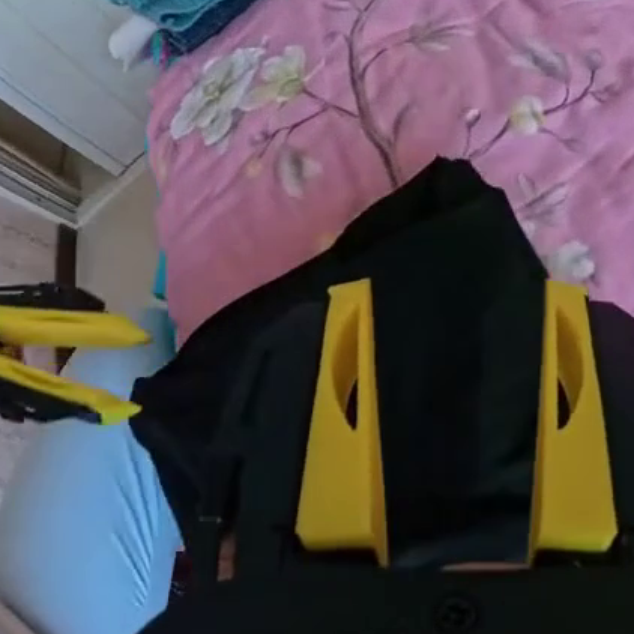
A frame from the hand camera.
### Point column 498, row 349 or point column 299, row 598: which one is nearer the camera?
Point column 299, row 598.

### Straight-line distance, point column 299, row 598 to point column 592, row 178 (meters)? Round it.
~0.25 metres.

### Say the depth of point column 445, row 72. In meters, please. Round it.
~0.26 metres.

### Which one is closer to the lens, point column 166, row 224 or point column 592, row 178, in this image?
Point column 592, row 178.

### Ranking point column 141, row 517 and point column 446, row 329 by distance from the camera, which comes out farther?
Point column 141, row 517.

